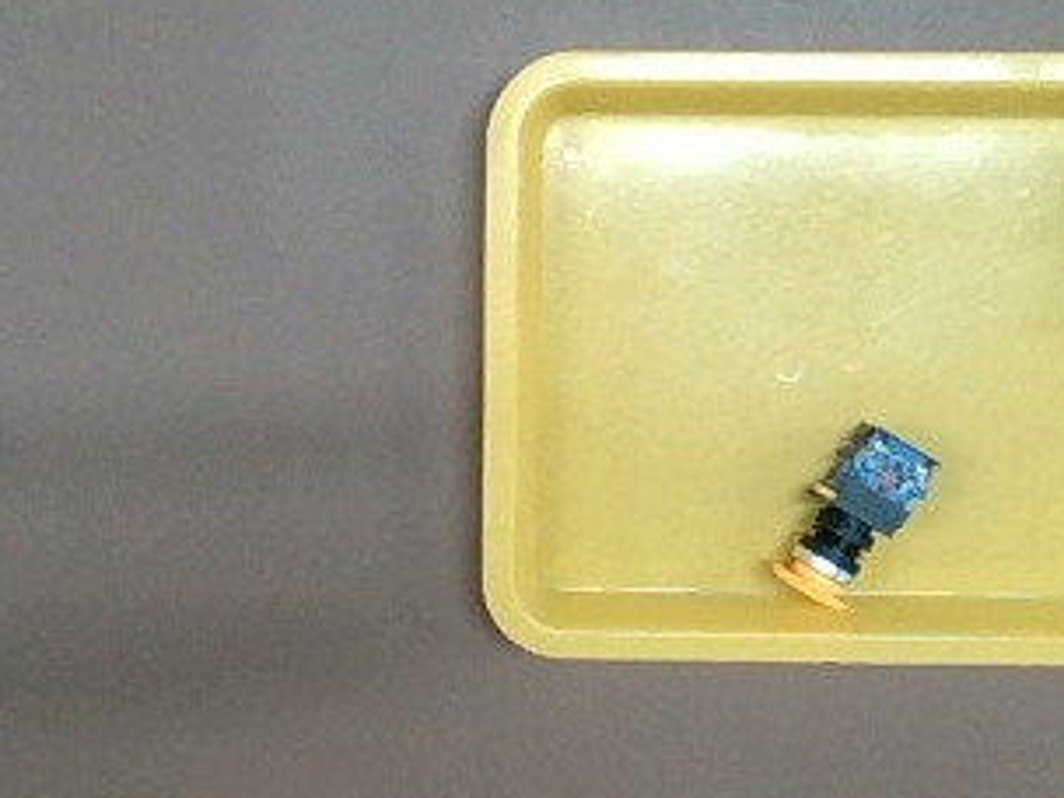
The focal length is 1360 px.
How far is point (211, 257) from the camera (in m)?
0.607
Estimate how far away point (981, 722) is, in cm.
64.1
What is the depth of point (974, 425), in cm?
61.1
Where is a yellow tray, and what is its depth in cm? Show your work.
Location: (754, 253)
Endpoints: (885, 57), (885, 659)
Apparent size = 659 - 57 = 602 px
Physical size: about 26.0 cm
Depth = focal length * physical size / apparent size = 1360 * 26.0 / 602 = 58.7 cm
